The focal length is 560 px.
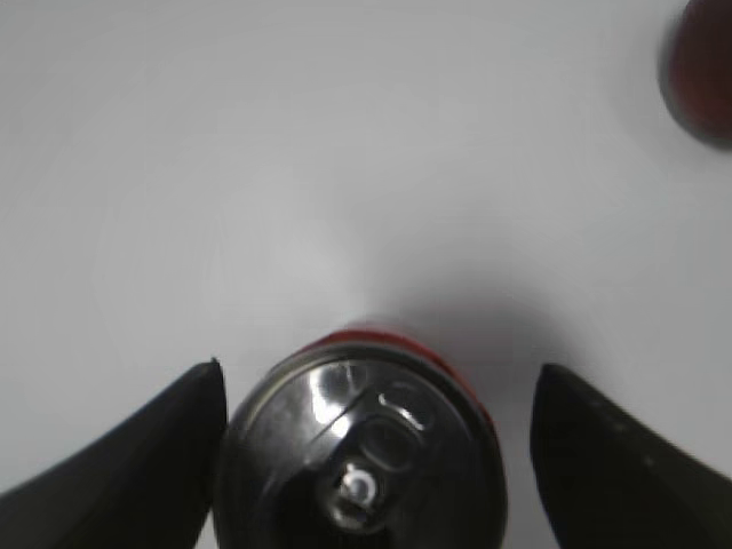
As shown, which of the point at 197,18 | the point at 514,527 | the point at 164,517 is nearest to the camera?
the point at 164,517

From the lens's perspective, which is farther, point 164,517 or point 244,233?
point 244,233

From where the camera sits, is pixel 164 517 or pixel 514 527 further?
pixel 514 527

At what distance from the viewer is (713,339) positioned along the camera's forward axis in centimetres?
23.3

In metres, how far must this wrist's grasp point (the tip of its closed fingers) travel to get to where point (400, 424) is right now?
0.02

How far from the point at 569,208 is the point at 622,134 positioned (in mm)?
39

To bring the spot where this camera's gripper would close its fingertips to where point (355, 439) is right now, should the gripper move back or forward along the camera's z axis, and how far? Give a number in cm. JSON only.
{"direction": "back", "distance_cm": 2.3}

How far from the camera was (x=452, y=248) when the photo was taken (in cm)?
24.5

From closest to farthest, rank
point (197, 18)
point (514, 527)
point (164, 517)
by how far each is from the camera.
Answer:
1. point (164, 517)
2. point (514, 527)
3. point (197, 18)

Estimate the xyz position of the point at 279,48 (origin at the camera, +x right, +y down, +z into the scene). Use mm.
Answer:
(-41, -96, 259)

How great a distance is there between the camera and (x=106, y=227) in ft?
0.84

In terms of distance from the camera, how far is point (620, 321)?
9.30 inches

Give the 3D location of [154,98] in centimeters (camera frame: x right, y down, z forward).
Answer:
(-9.9, -7.4, 26.1)

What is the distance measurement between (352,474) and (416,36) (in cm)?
21.1

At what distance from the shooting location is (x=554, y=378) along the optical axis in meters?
0.11

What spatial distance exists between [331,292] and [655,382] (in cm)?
14.0

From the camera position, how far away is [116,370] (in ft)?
0.82

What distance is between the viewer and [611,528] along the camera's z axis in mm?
86

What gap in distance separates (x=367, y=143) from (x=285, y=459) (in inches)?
6.96

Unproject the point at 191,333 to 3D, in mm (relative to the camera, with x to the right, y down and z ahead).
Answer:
(-79, 33, 250)

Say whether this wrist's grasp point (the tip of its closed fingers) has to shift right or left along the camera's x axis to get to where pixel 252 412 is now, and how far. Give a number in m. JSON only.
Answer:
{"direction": "left", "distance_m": 0.023}

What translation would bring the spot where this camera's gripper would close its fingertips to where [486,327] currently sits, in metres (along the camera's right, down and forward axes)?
(0.048, -0.003, 0.120)

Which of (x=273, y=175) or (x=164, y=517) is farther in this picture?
(x=273, y=175)

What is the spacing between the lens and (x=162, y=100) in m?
0.26

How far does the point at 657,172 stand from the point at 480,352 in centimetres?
10.7

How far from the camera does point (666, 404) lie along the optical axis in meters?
0.23

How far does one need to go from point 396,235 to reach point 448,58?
83mm
